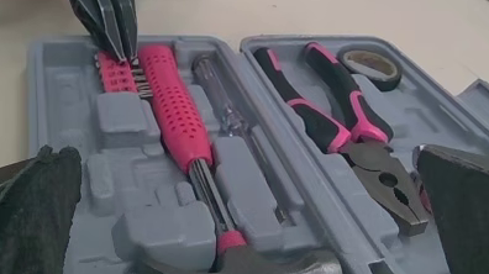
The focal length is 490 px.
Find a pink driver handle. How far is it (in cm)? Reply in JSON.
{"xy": [183, 128], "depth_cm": 23.2}
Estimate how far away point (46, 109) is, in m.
0.24
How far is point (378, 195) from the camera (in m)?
0.22
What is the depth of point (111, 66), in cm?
26.5
